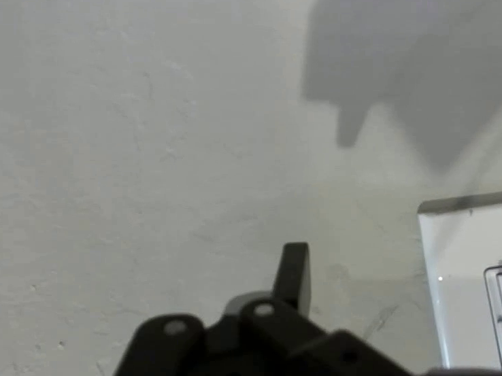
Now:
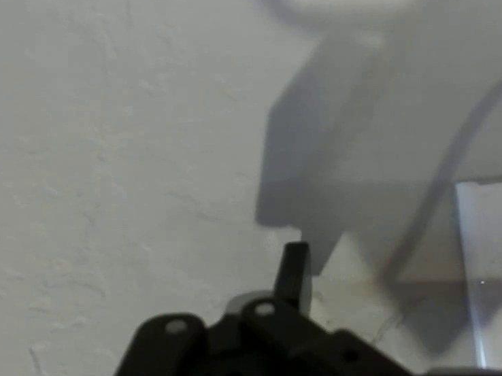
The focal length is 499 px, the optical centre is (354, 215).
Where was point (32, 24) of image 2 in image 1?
[76, 106]
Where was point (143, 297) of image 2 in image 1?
hidden
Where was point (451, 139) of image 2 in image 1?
[414, 178]
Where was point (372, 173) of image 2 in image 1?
[352, 209]
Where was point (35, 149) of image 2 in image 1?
[87, 207]
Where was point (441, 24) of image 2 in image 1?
[401, 84]
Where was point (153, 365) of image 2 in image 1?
on the gripper
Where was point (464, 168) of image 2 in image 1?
[425, 201]
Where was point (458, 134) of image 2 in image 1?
[419, 174]
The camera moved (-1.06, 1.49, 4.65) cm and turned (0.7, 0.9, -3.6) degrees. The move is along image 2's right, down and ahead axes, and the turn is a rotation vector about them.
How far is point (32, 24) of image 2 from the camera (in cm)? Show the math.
In image 1: (76, 106)
Lens distortion: small
Without the rotation = (76, 106) rotated by (-0.7, -0.9, 3.6) degrees = (74, 94)
Parallax in y = 94 - 24 = 70 px
Pixels from centre = 94 - 215 = -121 px
Depth = (focal length * move down - pixels from centre * move ahead) / parallax = (499 * 1.49 - (-121) * 4.65) / 70 = (743.51 - (-562.65)) / 70 = 1306.16 / 70 = 18.7 cm
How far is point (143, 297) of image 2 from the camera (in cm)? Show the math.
In image 1: hidden, so can't triangulate
Depth: about 16.9 cm
